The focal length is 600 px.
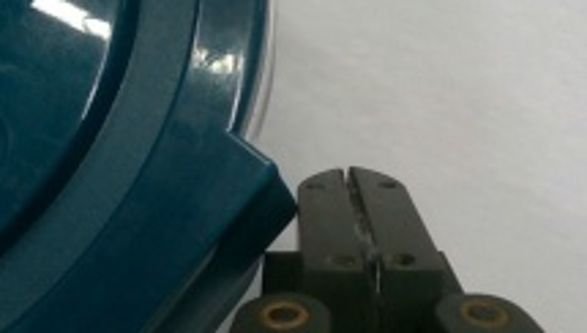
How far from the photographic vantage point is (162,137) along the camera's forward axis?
0.276 ft

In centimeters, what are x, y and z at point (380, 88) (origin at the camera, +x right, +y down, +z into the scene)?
(2.3, -2.0, 15.7)

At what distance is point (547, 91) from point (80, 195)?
0.393ft

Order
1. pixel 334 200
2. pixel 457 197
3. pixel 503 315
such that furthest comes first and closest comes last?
pixel 457 197 > pixel 334 200 > pixel 503 315

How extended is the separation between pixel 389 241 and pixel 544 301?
72 millimetres

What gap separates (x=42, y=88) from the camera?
9.0 centimetres

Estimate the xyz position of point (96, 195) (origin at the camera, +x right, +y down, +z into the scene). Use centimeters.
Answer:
(-2.8, 0.4, 8.4)

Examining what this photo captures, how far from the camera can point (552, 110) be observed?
15.1cm

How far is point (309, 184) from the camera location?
0.111 m

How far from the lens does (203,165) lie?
0.081 m

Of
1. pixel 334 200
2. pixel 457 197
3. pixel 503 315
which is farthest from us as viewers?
pixel 457 197

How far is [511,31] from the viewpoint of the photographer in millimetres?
159

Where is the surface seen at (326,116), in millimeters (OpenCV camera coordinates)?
(9, -13, 156)

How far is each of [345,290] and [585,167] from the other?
9.5cm

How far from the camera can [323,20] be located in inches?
6.48

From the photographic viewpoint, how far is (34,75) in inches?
3.58

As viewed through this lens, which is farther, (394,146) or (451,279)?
(394,146)

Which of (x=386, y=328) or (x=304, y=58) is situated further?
(x=304, y=58)

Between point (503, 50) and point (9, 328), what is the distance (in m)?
0.133

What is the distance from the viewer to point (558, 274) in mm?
138

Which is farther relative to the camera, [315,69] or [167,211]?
[315,69]

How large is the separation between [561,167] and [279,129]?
7.1 cm
